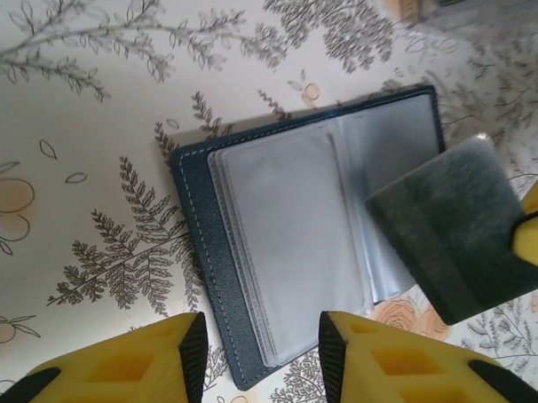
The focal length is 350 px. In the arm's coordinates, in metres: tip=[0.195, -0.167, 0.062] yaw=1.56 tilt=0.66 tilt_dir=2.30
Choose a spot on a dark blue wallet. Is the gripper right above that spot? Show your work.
Dark blue wallet: at (400, 120)
Where the gripper would land: (201, 286)
Offset right in the image ≈ 0.106 m
Offset up in the image ≈ 0.073 m
Image right, in the arm's axes = (cos(yaw), sin(yaw)) = (cos(1.56), sin(1.56)) = (0.011, 1.000)
Image up, in the arm's axes = (-sin(yaw), cos(yaw)) = (-1.000, 0.011)
Move = offset right × image right + offset up × image up = 0.106 × (0.011, 1.000) + 0.073 × (-1.000, 0.011) = (-0.072, 0.107) m
Target = tip + move = (0.195, -0.167) + (-0.072, 0.107) = (0.123, -0.060) m
Distance to move = √((-0.072)² + 0.107²) = 0.129 m
Lined up (within 0.02 m)? 0.129 ≥ 0.02, so no
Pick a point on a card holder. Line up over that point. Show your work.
Card holder: at (290, 248)
Where the gripper would land: (201, 286)
Offset right in the image ≈ 0.043 m
Offset up in the image ≈ 0.011 m
Image right, in the arm's axes = (cos(yaw), sin(yaw)) = (cos(1.56), sin(1.56)) = (0.011, 1.000)
Image up, in the arm's axes = (-sin(yaw), cos(yaw)) = (-1.000, 0.011)
Move = offset right × image right + offset up × image up = 0.043 × (0.011, 1.000) + 0.011 × (-1.000, 0.011) = (-0.011, 0.043) m
Target = tip + move = (0.195, -0.167) + (-0.011, 0.043) = (0.184, -0.124) m
Distance to move = √((-0.011)² + 0.043²) = 0.044 m
Lined up before moving (within 0.02 m)? 0.044 ≥ 0.02, so no
